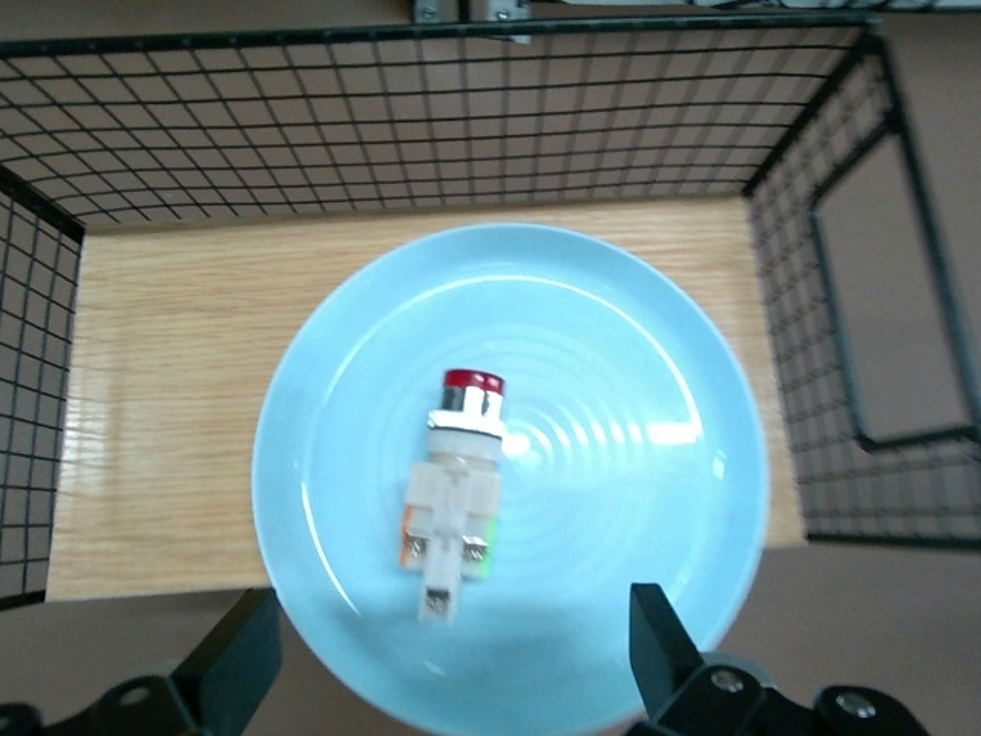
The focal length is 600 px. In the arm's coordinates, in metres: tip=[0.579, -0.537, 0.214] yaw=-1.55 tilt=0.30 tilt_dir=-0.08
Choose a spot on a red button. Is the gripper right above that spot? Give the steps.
Red button: pixel (462, 379)
Going straight down, the gripper lands at: (463, 576)
Gap right in the image ≈ 0.000 m
Gap up in the image ≈ 0.073 m
Image right, in the arm's axes = (cos(yaw), sin(yaw)) = (cos(-1.55), sin(-1.55)) = (0.021, -1.000)
Image up, in the arm's axes = (-sin(yaw), cos(yaw)) = (1.000, 0.021)
Move = gap right × image right + gap up × image up = 0.000 × (0.021, -1.000) + 0.073 × (1.000, 0.021) = (0.073, 0.002) m
New position = tip + move = (0.579, -0.537) + (0.073, 0.002) = (0.652, -0.535) m
Length of the move = √(0.073² + 0.002²) = 0.073 m
Lined up (within 0.02 m)? 0.073 ≥ 0.02, so no
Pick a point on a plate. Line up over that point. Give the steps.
Plate: pixel (635, 463)
Going straight down, the gripper lands at: (463, 576)
Gap right in the image ≈ 0.069 m
Gap up in the image ≈ 0.041 m
Image right, in the arm's axes = (cos(yaw), sin(yaw)) = (cos(-1.55), sin(-1.55)) = (0.021, -1.000)
Image up, in the arm's axes = (-sin(yaw), cos(yaw)) = (1.000, 0.021)
Move = gap right × image right + gap up × image up = 0.069 × (0.021, -1.000) + 0.041 × (1.000, 0.021) = (0.042, -0.068) m
New position = tip + move = (0.579, -0.537) + (0.042, -0.068) = (0.621, -0.605) m
Length of the move = √(0.042² + (-0.068)²) = 0.080 m
Lined up already (within 0.02 m)? 0.080 ≥ 0.02, so no
